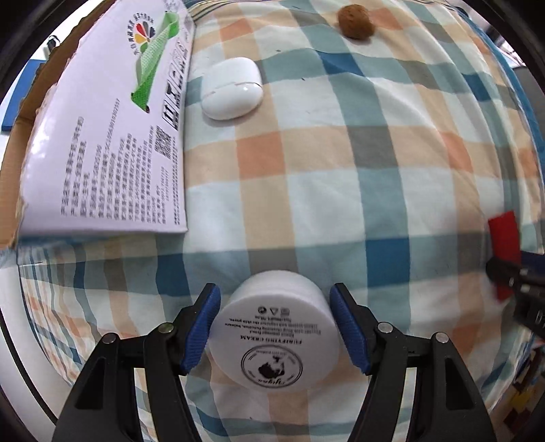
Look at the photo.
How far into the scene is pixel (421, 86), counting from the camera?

12.3 centimeters

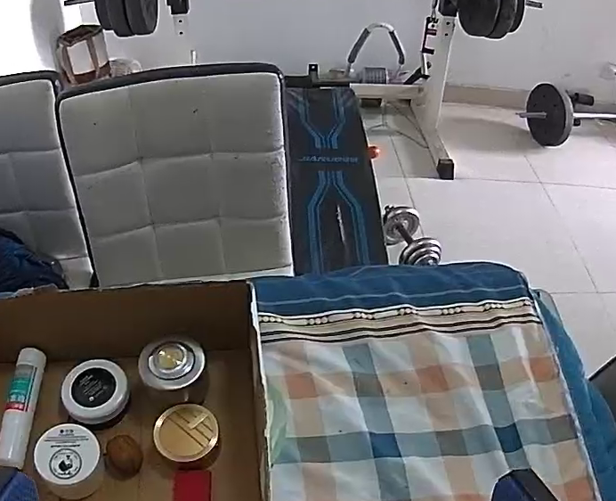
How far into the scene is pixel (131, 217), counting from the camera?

100.4 centimeters

